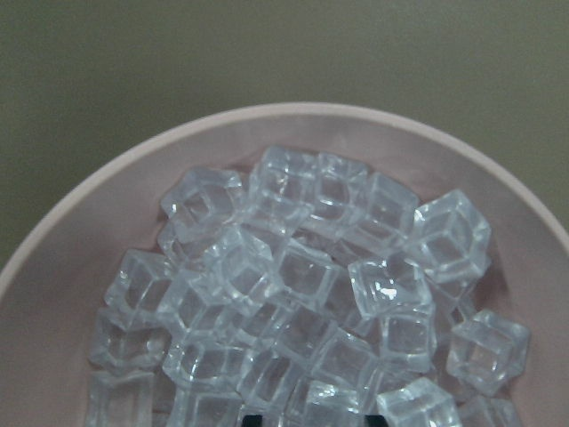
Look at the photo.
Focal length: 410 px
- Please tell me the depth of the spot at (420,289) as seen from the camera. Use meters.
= 0.151
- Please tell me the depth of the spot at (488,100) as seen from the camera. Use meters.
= 0.232
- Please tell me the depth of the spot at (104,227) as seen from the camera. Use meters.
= 0.141
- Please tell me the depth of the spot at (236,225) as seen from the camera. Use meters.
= 0.153
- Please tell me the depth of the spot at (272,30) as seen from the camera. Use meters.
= 0.221
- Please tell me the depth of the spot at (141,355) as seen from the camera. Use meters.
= 0.167
